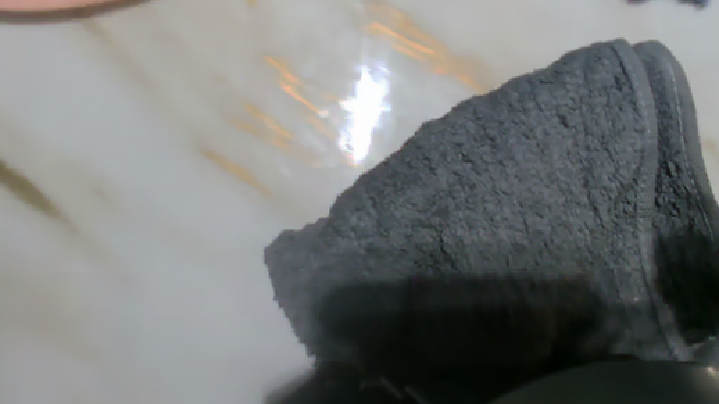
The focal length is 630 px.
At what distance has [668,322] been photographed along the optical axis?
0.601 ft

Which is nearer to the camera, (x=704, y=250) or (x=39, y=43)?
(x=704, y=250)

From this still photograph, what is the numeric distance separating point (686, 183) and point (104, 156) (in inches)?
7.47

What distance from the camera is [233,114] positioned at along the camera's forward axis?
0.225 m

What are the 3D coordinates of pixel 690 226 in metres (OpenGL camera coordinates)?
(0.096, -0.007, -0.181)

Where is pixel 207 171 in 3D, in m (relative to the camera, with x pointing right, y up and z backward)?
(-0.054, 0.011, -0.225)

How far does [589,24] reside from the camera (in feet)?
0.739

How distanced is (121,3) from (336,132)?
0.288ft

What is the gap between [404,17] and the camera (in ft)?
0.740

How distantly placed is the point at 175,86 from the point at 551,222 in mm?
137

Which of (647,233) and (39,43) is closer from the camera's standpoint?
(647,233)

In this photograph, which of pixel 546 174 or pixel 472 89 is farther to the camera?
pixel 472 89

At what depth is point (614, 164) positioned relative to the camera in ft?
0.572

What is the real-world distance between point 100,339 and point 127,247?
0.034 metres

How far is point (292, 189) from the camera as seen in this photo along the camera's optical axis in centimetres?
22.5

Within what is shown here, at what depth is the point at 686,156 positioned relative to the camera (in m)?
0.179

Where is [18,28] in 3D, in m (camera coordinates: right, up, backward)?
(-0.120, 0.061, -0.225)

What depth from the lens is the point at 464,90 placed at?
225mm

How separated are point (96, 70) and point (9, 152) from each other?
0.138 ft

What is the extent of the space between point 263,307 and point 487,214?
3.62 inches

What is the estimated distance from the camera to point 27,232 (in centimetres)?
22.4
